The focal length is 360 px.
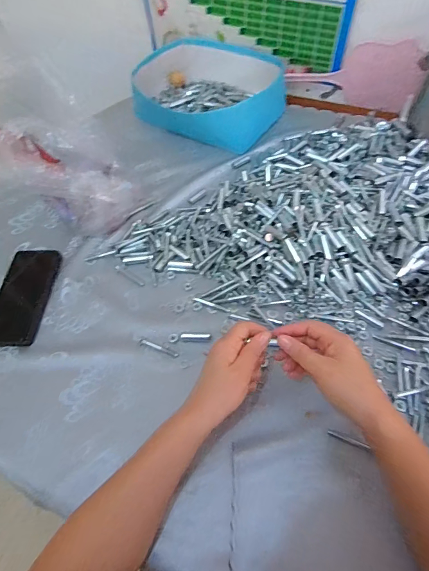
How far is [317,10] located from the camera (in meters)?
0.689

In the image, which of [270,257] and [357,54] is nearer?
[270,257]

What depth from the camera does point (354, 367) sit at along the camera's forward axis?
353 mm

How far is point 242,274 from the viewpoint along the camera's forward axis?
540 mm

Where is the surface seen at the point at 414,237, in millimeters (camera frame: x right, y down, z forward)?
(288, -70, 516)

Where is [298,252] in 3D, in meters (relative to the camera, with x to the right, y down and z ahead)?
(0.121, -0.048, 0.516)

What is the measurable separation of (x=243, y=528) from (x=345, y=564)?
103 mm

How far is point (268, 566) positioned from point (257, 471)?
83 mm

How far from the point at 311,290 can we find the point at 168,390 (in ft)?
0.787

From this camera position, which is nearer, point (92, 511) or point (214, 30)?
point (92, 511)

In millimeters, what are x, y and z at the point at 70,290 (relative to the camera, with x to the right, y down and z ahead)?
(-220, 7, 547)

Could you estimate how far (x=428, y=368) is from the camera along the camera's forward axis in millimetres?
444

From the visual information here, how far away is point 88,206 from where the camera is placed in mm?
570

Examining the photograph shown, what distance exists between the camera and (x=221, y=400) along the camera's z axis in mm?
371

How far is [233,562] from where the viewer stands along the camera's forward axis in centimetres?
34.8

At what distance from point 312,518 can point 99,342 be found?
331mm

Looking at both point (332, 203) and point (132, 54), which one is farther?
point (132, 54)

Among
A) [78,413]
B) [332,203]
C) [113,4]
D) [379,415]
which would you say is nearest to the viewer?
[379,415]

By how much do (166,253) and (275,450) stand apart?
31.9cm

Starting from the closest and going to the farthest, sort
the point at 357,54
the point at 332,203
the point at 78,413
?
the point at 78,413 < the point at 332,203 < the point at 357,54

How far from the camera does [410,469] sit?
12.21 inches

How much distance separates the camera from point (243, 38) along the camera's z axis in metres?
0.782

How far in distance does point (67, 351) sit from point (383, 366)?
0.415m
